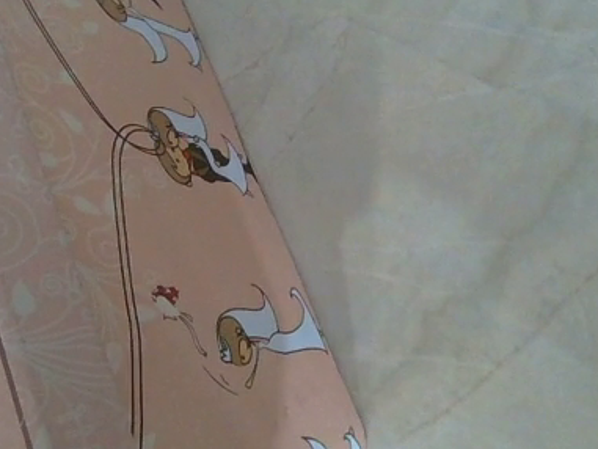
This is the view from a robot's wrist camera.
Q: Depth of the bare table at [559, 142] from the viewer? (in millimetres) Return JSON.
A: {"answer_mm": 129}
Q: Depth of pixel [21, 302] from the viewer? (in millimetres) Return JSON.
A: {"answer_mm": 88}
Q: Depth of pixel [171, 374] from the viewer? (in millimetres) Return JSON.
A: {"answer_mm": 107}
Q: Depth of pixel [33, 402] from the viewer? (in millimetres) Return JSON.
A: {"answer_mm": 82}
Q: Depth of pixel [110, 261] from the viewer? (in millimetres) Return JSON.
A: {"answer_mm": 109}
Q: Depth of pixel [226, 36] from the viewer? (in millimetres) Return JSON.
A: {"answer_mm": 175}
